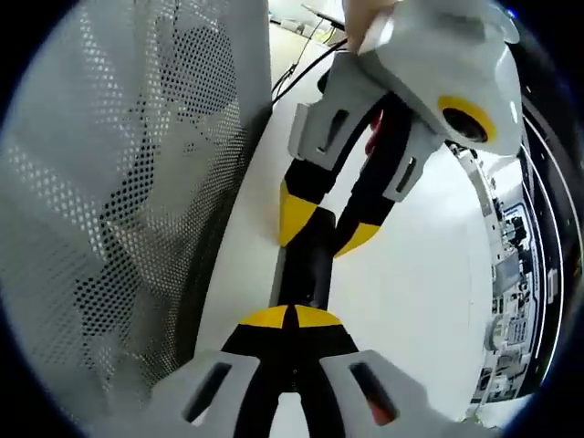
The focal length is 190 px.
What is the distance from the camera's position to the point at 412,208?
252 millimetres

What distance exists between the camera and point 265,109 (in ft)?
0.65

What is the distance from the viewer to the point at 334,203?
0.19 m

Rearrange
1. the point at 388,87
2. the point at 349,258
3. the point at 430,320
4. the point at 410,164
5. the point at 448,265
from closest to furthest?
the point at 388,87
the point at 410,164
the point at 349,258
the point at 430,320
the point at 448,265

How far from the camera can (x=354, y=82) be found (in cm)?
7.3

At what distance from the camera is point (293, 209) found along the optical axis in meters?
0.12

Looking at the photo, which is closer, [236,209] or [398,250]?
[236,209]

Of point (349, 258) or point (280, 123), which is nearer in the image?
point (349, 258)

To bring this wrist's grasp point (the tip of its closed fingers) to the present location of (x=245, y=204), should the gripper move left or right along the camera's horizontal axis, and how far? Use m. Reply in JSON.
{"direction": "left", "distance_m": 0.046}

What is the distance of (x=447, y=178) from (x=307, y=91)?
1.568ft

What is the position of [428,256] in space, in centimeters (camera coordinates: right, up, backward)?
(21.0, -5.9, -23.2)

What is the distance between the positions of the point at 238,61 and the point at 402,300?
304mm

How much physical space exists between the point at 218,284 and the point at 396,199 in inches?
5.38

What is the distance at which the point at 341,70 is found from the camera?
7.0 centimetres

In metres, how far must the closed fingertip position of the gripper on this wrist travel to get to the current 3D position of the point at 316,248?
0.04

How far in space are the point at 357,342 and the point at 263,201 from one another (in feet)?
0.51

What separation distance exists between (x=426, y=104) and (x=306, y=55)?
42.7cm

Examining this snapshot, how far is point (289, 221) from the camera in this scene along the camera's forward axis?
0.399 ft

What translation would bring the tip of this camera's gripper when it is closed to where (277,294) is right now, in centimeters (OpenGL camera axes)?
(-2.0, 0.0, -0.4)

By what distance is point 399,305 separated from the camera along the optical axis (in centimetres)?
17.8

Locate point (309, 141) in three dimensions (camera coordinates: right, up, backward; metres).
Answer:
(0.010, 0.039, -0.093)

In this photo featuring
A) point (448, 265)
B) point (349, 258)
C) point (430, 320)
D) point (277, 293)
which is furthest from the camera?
point (448, 265)

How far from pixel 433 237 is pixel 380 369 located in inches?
11.96

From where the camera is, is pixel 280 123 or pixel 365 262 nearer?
pixel 365 262

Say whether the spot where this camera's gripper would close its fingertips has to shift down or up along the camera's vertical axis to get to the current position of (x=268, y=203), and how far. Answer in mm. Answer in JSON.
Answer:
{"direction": "up", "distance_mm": 68}

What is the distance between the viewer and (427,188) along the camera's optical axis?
30.7 centimetres

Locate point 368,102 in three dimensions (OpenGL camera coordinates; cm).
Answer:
(4.1, 6.0, -8.1)
